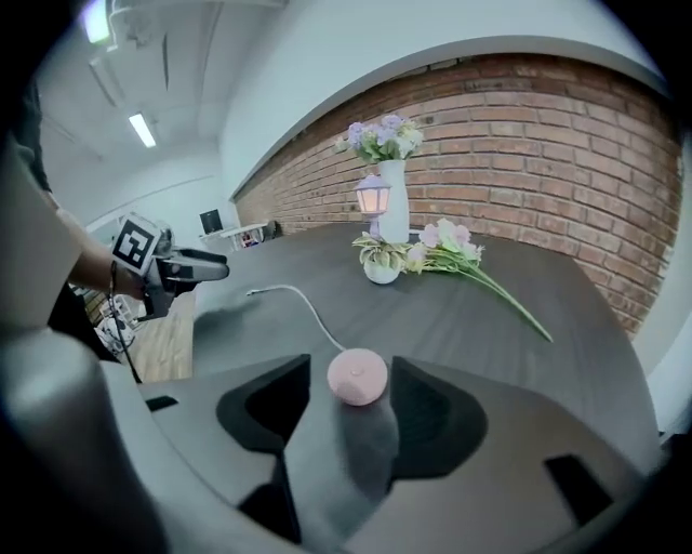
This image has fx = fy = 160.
Depth reading at point <373, 386>?
(a) 111 mm
(b) 179 mm
Answer: a
Is point <288, 205> more distant from the camera than 3000 mm?
(a) No
(b) Yes
Answer: a
Can you estimate how far point <354, 291> is from point <402, 256>?
(a) 94 mm
(b) 59 mm
Answer: a
I'd like to know the distance between point <417, 202> and point <288, 205>.
(a) 3550 mm
(b) 750 mm
(c) 2115 mm
(d) 1260 mm
Answer: d
Point <281, 300> and point <373, 386>: distance?
(a) 683 mm
(b) 376 mm
(c) 207 mm
(d) 114 mm
Answer: c
Say the depth of point <354, 291>.
(a) 153 mm
(b) 263 mm
(c) 89 mm
Answer: b
Tell me the distance from the camera to point <402, 256>.
(a) 237 mm
(b) 108 mm
Answer: a
